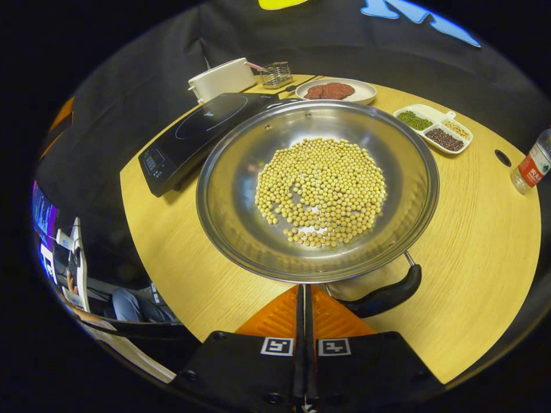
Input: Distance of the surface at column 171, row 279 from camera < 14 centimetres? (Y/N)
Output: N
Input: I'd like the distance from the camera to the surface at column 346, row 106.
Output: 20.7 centimetres
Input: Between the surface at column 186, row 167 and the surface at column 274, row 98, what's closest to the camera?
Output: The surface at column 186, row 167
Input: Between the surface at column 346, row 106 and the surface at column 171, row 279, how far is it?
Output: 38.5 centimetres
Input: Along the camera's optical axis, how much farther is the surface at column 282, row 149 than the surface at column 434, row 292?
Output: 13.6 centimetres
